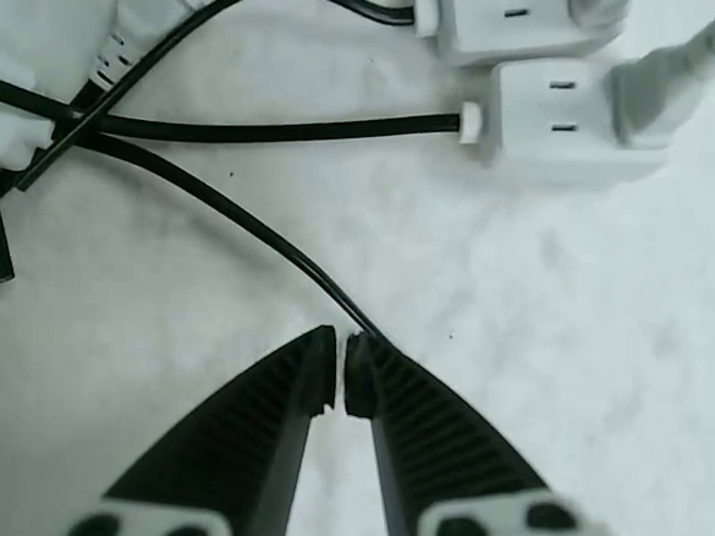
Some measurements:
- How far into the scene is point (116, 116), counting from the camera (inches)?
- 6.5 inches
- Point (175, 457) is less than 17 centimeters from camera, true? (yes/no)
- yes
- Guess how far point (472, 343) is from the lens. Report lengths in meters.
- 0.175 meters
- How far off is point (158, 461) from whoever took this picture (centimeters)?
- 8.9 centimeters
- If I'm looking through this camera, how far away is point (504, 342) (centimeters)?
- 17.5 centimeters
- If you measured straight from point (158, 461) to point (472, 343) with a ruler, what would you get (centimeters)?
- 11.0 centimeters
